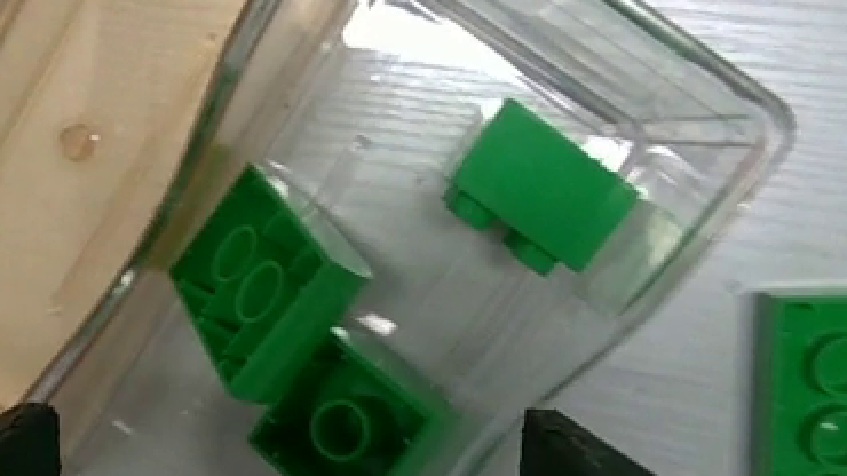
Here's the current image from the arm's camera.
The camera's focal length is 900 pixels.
> To start with the leftmost of the two items in the image, which should the arm pick up, the green brick located at (x=266, y=278) or the green lego located at (x=525, y=179)?
The green brick
> Suppose I flip the picture like a mirror. Where does the green brick located at (x=266, y=278) land relative to the green lego located at (x=525, y=179): left or right?
Right
